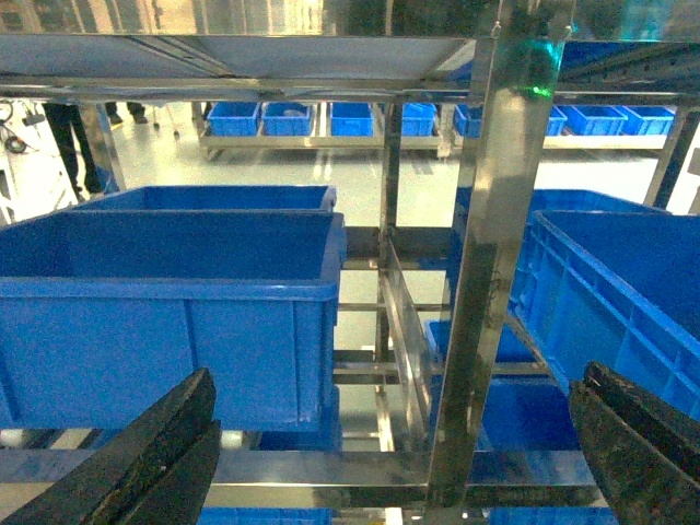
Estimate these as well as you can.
Depth estimate for the surface at (529, 166), please. Reply in plain English.
Answer:
Measured from the camera, the surface at (529, 166) is 26.3 centimetres away.
what depth is the surface at (137, 196) at
Reply in plain English.
Answer:
In this image, the depth of the surface at (137, 196) is roughly 99.1 centimetres.
Depth reading at the surface at (668, 67)? Reply in plain English.
Answer:
Seen from the camera, the surface at (668, 67) lies at a depth of 41.7 centimetres.
